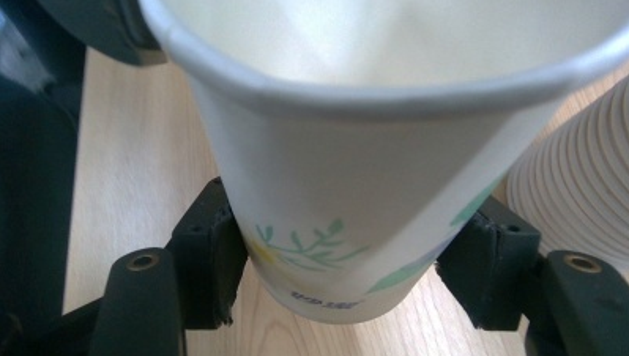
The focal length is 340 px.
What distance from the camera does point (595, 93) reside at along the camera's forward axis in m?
0.212

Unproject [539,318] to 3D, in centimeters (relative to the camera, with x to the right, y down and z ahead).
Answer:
(4.3, 2.7, 6.6)

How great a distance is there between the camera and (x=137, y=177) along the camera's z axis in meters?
0.188

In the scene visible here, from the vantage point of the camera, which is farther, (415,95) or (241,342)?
(241,342)

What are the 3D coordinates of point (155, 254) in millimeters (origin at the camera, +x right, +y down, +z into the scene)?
(-31, 15, 67)

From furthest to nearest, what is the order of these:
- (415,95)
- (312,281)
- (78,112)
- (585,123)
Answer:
1. (78,112)
2. (585,123)
3. (312,281)
4. (415,95)

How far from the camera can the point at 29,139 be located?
247 millimetres

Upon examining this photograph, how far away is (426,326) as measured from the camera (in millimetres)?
160

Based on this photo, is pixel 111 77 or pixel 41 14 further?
pixel 41 14

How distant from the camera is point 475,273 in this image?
0.078m

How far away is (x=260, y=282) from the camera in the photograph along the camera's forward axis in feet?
0.546

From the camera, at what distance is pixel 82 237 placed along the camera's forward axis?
175 millimetres

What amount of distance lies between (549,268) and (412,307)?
0.356 feet

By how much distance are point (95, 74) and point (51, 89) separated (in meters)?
0.170

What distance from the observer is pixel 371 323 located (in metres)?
0.161

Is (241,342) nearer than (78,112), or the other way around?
(241,342)

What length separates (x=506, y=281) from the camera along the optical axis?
72 mm

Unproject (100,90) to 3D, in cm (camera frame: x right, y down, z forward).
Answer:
(-13.5, -5.5, 21.1)

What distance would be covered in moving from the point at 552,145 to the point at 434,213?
0.461ft

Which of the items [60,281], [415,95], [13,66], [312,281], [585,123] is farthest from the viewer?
[13,66]

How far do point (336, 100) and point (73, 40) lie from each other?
0.504 metres

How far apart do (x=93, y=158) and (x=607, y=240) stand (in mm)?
250

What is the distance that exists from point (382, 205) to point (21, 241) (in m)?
0.252
